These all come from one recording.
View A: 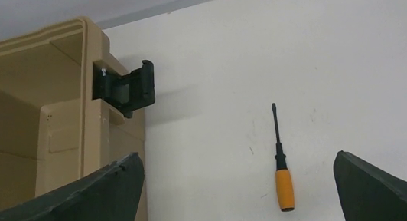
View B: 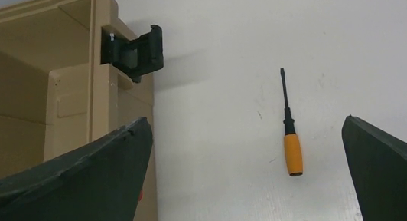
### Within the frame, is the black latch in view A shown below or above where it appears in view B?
Below

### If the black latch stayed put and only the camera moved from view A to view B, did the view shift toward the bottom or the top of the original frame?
The bottom

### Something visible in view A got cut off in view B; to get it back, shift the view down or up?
Up

